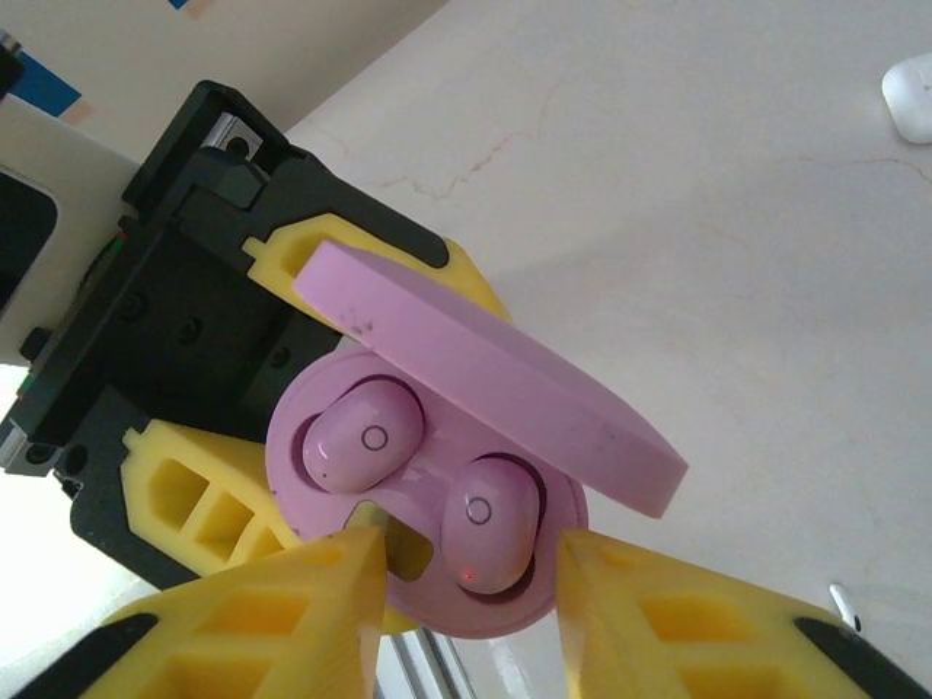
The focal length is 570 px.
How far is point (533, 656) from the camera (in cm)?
34.9
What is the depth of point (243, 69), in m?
0.585
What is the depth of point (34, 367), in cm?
12.0
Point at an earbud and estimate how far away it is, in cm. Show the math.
Position in the image: (370, 430)
Edge pixels: (310, 477), (414, 399)
Size in the image = √((414 − 310)² + (477 − 399)²) = 130 px
True size ≈ 2.1 cm
Distance = focal length × true size / size in the image = 570 × 2.1 / 130 = 9.2 cm
